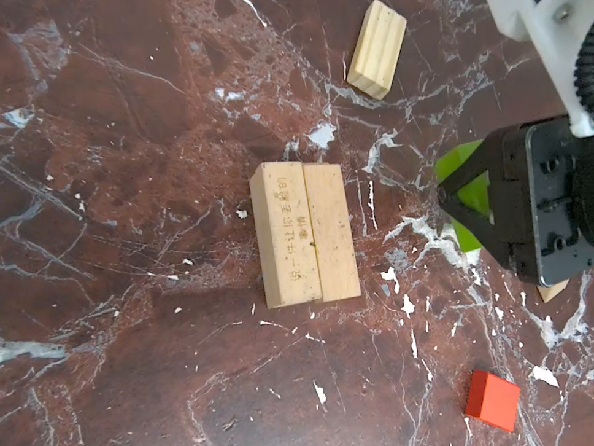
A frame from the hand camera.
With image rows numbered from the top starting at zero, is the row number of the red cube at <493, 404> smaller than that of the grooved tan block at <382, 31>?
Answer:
no
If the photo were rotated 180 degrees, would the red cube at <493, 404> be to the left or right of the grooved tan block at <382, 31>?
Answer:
left
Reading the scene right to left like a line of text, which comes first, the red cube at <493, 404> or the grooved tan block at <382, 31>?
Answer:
the red cube
